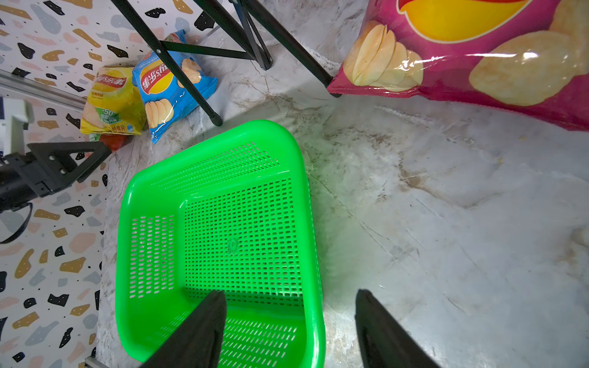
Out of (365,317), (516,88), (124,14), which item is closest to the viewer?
(365,317)

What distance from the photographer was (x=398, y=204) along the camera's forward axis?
23.8 cm

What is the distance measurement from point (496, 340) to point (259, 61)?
0.408 m

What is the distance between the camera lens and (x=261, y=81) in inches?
14.47

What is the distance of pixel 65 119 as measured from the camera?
64.7cm

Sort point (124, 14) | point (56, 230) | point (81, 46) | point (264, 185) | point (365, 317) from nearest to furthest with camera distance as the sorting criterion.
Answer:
point (365, 317) < point (124, 14) < point (264, 185) < point (81, 46) < point (56, 230)

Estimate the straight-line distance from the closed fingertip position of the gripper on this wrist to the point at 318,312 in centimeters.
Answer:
9.9

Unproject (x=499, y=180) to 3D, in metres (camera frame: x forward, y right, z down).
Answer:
(0.197, 0.200, -0.002)

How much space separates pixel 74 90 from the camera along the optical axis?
2.092 feet

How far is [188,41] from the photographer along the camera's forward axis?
0.516 metres

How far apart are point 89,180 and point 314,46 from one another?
808mm

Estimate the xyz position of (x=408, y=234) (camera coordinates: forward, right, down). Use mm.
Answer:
(230, 132, 53)

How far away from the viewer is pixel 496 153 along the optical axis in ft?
0.655

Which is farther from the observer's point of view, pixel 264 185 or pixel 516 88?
pixel 264 185

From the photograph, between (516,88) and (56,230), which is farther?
(56,230)

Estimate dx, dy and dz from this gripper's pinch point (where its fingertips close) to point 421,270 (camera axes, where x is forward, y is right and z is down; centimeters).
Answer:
(12.5, 14.0, 3.6)

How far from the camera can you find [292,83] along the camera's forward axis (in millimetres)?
332

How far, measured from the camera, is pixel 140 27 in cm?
23.7

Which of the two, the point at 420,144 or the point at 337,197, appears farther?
the point at 337,197

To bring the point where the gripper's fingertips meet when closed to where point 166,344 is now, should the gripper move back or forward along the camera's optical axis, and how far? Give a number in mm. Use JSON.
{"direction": "back", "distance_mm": 32}

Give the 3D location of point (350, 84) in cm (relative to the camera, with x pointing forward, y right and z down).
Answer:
(24.0, 7.1, -10.7)

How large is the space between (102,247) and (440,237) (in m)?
0.913

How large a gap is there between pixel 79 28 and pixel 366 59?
64.0 centimetres

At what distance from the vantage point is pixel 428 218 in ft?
0.727

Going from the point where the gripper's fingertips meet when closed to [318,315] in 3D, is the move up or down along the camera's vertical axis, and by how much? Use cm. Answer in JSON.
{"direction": "down", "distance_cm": 5.4}

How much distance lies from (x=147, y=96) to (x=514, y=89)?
53.0 centimetres

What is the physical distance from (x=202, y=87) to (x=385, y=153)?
0.352 metres
